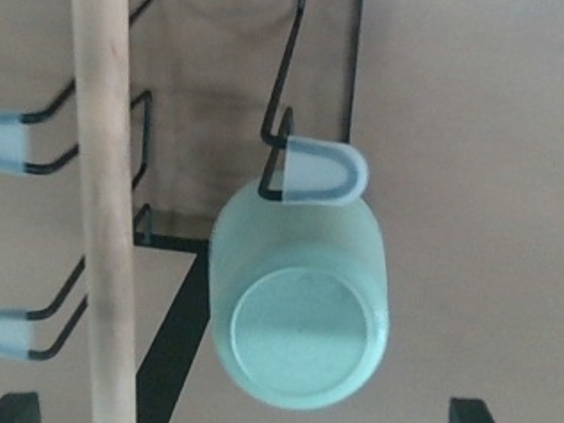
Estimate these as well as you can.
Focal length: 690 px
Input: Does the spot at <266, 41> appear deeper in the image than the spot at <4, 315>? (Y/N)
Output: Y
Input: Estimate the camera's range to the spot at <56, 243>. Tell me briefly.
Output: Depth: 0.402 metres.
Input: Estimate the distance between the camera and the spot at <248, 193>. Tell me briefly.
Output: Looks like 0.274 metres.
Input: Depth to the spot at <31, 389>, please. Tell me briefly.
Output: Estimated at 0.453 metres.
